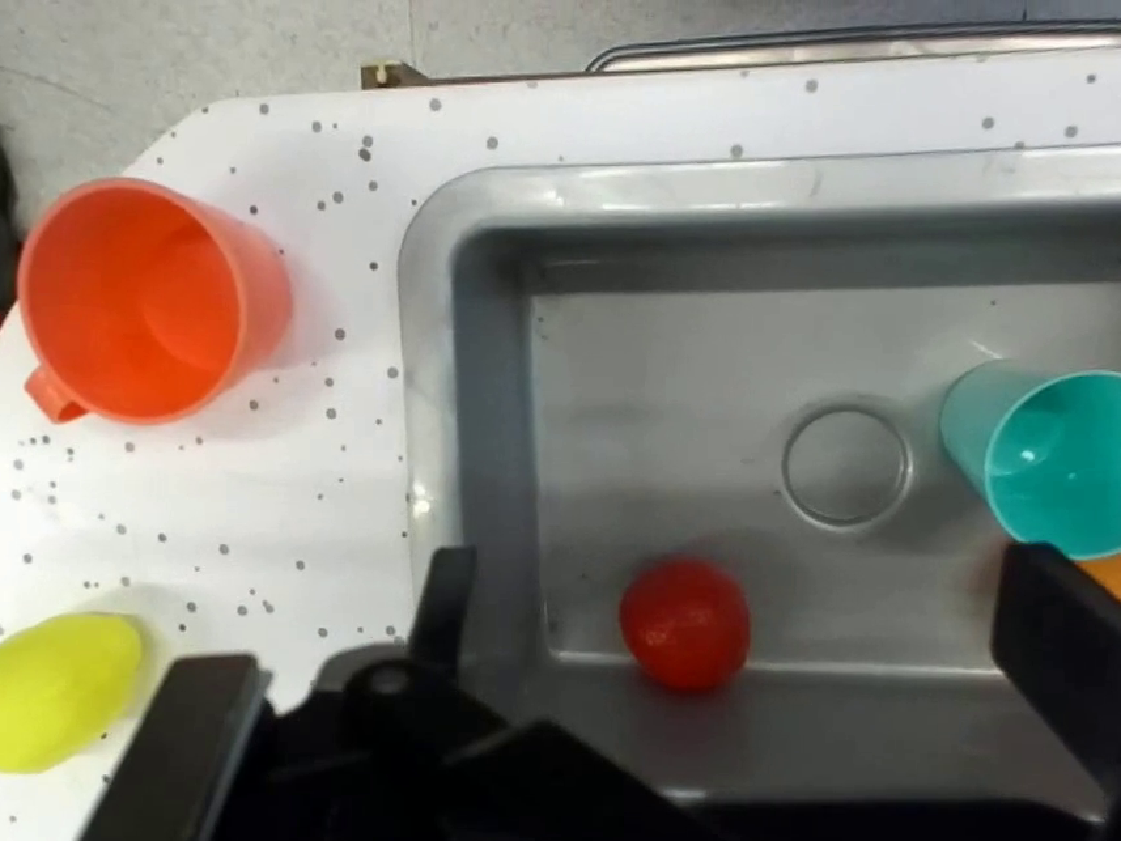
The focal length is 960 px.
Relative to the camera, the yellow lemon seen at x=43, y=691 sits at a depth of 0.264 m.
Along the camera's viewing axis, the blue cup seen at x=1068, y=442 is 0.268 m out.
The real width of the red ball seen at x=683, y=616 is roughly 0.039 m.
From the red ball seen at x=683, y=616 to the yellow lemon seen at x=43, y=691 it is 0.182 m.
